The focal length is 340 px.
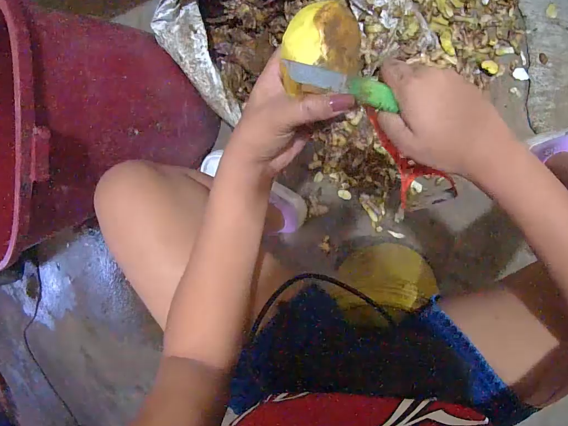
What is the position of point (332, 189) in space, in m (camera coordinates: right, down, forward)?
(0.104, -0.052, 0.737)

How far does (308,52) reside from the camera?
0.747 feet

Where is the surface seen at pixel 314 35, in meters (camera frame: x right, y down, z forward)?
(0.021, -0.128, 0.222)

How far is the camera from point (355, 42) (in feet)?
0.804

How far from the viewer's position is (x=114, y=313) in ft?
3.325

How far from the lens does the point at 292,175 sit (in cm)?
75.2

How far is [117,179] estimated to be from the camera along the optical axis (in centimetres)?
34.2

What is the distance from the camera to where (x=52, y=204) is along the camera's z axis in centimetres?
102.9

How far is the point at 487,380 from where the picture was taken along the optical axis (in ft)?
0.899

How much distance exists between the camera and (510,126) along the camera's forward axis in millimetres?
578

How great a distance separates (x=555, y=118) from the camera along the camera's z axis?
52.6 centimetres

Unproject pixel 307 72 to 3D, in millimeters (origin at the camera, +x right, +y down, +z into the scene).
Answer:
(16, -100, 227)
